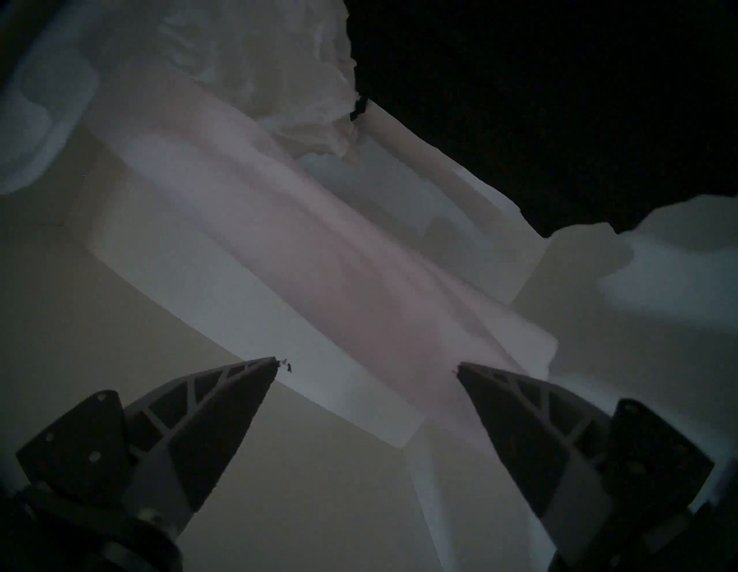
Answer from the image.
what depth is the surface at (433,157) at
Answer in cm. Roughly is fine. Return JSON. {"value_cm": 57}
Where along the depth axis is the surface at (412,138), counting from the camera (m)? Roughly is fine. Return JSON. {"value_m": 0.55}
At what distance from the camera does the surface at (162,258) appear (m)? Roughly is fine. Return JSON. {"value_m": 0.53}
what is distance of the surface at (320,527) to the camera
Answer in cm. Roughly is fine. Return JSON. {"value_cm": 36}
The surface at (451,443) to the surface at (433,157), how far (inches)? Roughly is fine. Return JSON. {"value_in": 24}
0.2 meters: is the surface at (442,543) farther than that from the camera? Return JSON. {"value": true}
